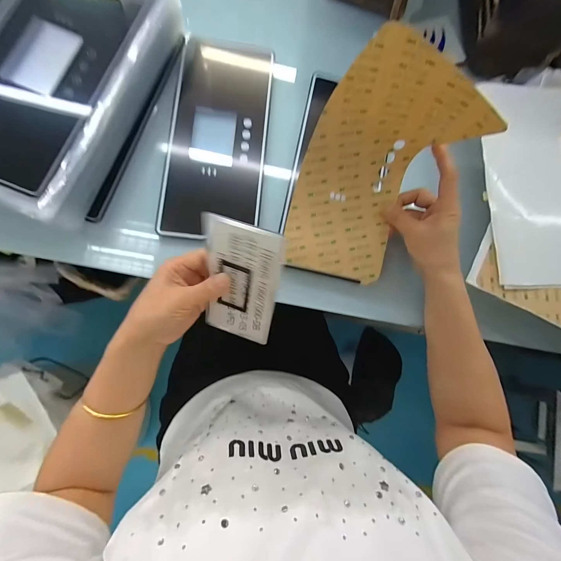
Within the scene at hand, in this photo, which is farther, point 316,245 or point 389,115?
point 316,245

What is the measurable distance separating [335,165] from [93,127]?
0.27 m

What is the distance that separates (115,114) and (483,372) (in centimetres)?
52.3

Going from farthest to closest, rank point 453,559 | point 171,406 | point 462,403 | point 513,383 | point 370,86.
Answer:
point 513,383
point 171,406
point 462,403
point 370,86
point 453,559

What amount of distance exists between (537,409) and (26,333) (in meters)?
1.47

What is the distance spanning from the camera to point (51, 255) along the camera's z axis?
0.35m

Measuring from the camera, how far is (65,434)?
29.3 cm

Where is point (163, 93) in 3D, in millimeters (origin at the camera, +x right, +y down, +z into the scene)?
(-156, -250, 380)

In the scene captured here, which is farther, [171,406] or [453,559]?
[171,406]

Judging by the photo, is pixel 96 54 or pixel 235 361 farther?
pixel 235 361

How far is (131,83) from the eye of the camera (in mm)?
328

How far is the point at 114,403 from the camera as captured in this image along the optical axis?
0.957 feet

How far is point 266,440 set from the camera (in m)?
0.26

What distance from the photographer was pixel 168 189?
1.211 ft

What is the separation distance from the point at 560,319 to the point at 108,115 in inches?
22.45

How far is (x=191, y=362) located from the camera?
564 millimetres

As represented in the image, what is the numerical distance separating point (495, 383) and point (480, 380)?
23mm

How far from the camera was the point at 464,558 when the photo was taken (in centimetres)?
19.6

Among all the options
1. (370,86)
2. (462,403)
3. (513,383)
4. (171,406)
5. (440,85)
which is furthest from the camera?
(513,383)

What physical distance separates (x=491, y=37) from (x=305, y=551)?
0.62m

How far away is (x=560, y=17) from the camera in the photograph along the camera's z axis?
366 millimetres

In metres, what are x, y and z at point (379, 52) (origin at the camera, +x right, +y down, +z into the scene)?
(0.078, -0.180, 0.224)

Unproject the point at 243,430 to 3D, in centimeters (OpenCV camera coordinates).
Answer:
(-3.5, 14.0, 26.7)
